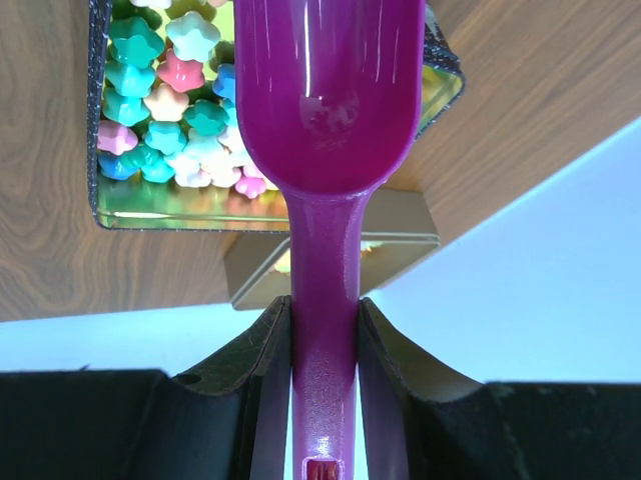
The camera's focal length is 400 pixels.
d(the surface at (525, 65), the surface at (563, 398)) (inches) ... 12.4
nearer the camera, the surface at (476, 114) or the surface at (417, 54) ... surface at (417, 54)
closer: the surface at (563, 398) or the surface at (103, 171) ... surface at (563, 398)
